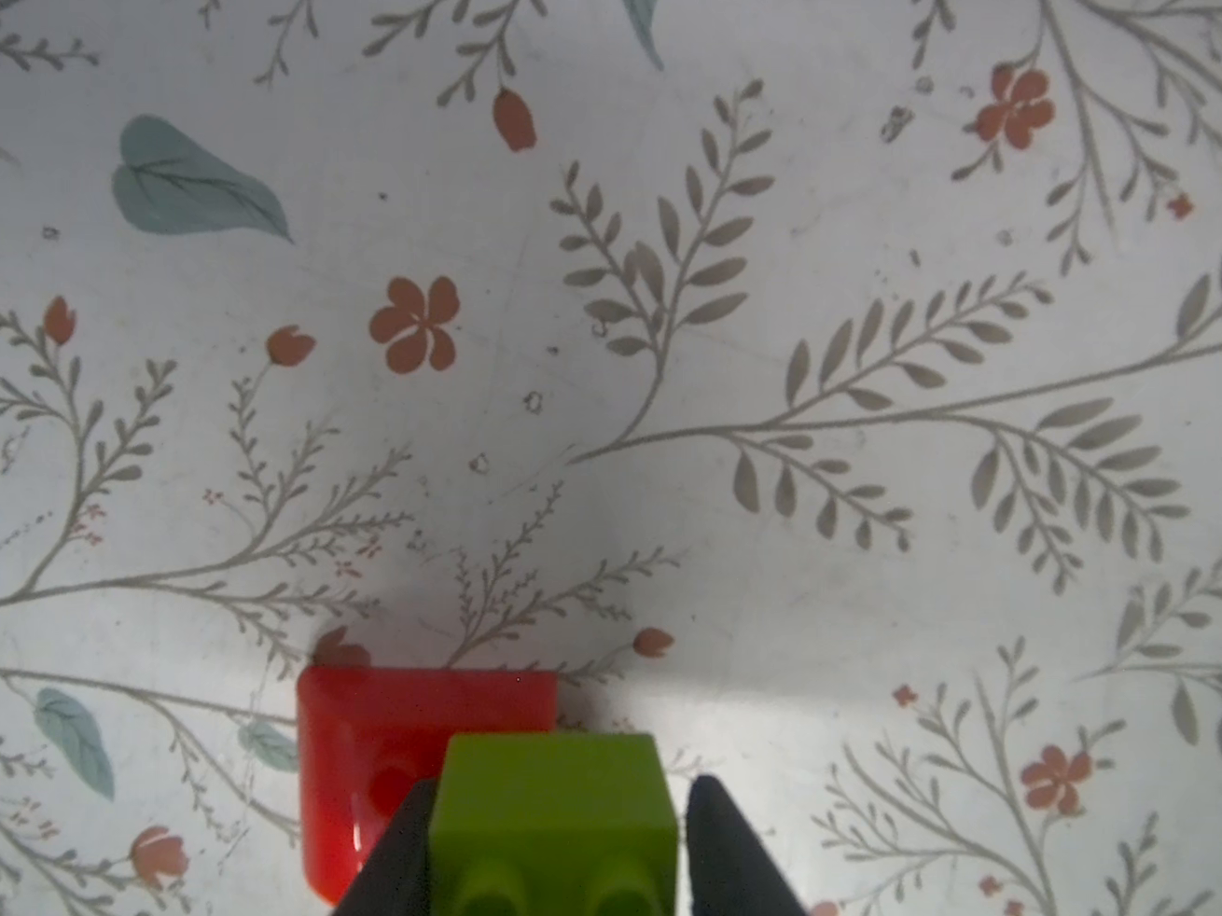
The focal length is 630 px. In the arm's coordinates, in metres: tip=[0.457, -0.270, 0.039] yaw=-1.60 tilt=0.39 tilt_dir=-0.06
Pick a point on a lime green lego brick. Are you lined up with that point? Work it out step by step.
Lime green lego brick: at (553, 862)
Going straight down, the gripper lands at: (560, 807)
Offset right in the picture ≈ -0.001 m
Offset up in the picture ≈ 0.008 m (as if seen from straight overhead; perspective puts the point's pixel below the landing spot)
Picture right, in the arm's axes = (cos(yaw), sin(yaw)) = (cos(-1.60), sin(-1.60)) = (-0.029, -1.000)
Picture up, in the arm's axes = (-sin(yaw), cos(yaw)) = (1.000, -0.029)
Move = offset right · picture right + offset up · picture up = -0.001 · (-0.029, -1.000) + 0.008 · (1.000, -0.029) = (0.008, 0.001) m
Target = tip + move = (0.457, -0.270) + (0.008, 0.001) = (0.465, -0.269) m
Length of the move = √(0.008² + 0.001²) = 0.008 m
Lined up (within 0.02 m)? 0.008 < 0.02, so yes
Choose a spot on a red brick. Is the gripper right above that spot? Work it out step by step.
Red brick: at (374, 747)
Going straight down, the gripper lands at: (560, 807)
Offset right in the picture ≈ -0.030 m
Offset up in the picture ≈ 0.004 m
Picture right, in the arm's axes = (cos(yaw), sin(yaw)) = (cos(-1.60), sin(-1.60)) = (-0.029, -1.000)
Picture up, in the arm's axes = (-sin(yaw), cos(yaw)) = (1.000, -0.029)
Move = offset right · picture right + offset up · picture up = -0.030 · (-0.029, -1.000) + 0.004 · (1.000, -0.029) = (0.005, 0.030) m
Target = tip + move = (0.457, -0.270) + (0.005, 0.030) = (0.462, -0.240) m
Length of the move = √(0.005² + 0.030²) = 0.030 m
Lined up (within 0.02 m)? 0.030 ≥ 0.02, so no
